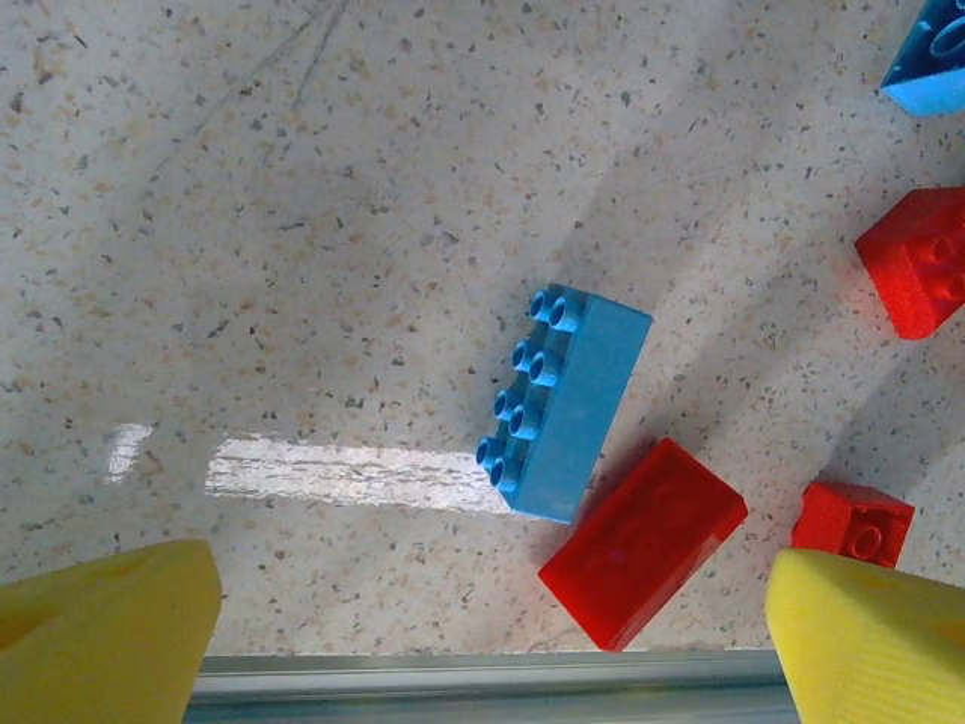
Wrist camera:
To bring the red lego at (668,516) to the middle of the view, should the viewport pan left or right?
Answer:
right
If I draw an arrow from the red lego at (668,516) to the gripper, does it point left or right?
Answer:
left
